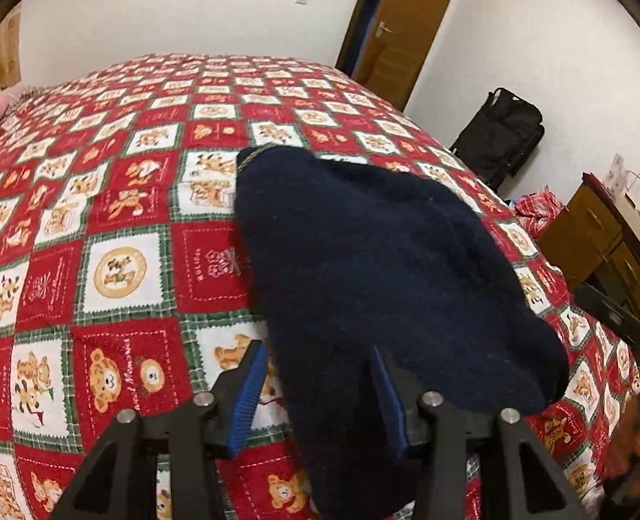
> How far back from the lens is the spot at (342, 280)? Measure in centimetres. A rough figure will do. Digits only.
15
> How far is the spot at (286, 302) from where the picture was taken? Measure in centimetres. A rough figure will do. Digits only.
15
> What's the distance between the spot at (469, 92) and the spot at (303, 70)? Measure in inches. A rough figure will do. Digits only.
71
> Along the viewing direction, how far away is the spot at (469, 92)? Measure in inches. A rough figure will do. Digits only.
68
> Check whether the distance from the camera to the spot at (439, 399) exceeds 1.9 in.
Yes.
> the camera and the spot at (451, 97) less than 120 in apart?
Yes.
